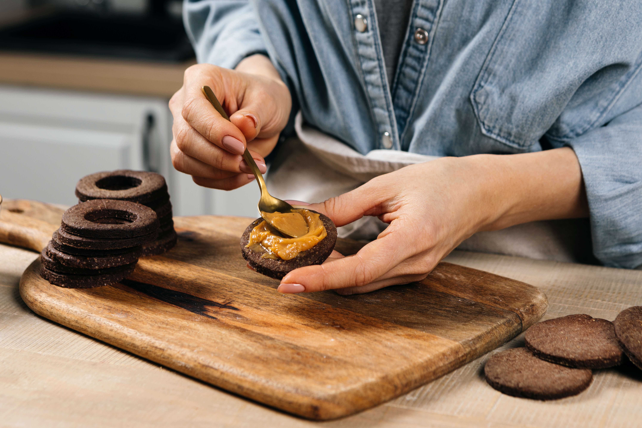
What's the overall length of the ring-shaped cookie located at column 103, row 241 (mm)? 69 millimeters
So how far away from us is the gold spoon in this picture (mm)? 660 millimeters
closest to cam between the ring-shaped cookie located at column 103, row 241 and the round chocolate cookie located at column 534, row 376? The round chocolate cookie
Along whichever side is longest, how long is the round chocolate cookie located at column 534, row 376 (mm)? 65 millimeters
